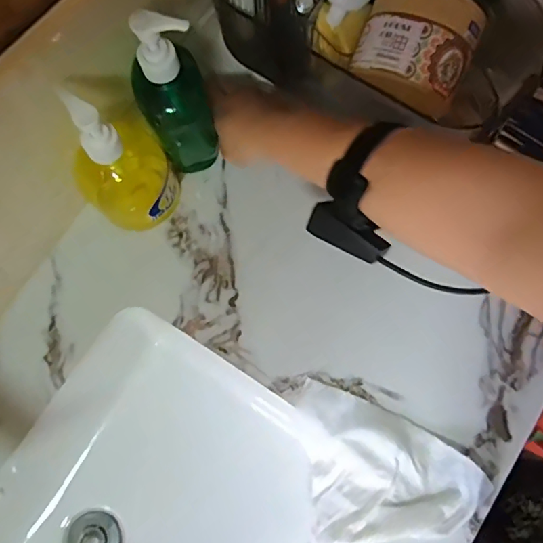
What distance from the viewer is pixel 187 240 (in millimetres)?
514

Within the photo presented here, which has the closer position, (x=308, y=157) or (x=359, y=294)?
(x=308, y=157)

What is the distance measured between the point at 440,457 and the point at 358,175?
11.11 inches

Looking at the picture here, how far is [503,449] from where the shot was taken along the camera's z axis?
466mm

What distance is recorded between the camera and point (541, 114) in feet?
1.566

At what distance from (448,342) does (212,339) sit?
9.37 inches

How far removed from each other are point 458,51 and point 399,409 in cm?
32.1

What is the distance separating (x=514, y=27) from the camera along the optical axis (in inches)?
16.27

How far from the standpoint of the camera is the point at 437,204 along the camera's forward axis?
0.318 meters

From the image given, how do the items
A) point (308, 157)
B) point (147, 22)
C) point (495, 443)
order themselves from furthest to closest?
point (495, 443), point (308, 157), point (147, 22)

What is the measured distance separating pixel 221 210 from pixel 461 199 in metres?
0.275

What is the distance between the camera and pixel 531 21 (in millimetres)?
401

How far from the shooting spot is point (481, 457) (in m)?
0.463

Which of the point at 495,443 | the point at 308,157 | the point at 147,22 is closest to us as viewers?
the point at 147,22

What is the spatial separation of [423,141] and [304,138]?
0.113m

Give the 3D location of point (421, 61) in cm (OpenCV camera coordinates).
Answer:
(11.9, -16.7, 39.0)

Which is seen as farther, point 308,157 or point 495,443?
point 495,443

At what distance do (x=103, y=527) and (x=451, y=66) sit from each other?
0.601 m

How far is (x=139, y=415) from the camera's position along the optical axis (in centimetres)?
59.1

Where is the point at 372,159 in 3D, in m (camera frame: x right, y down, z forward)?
(0.073, -0.081, 0.354)

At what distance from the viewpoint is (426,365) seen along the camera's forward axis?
1.599 feet

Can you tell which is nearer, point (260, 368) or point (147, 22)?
point (147, 22)

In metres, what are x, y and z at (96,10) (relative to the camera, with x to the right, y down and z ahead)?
(-0.148, -0.221, 0.414)
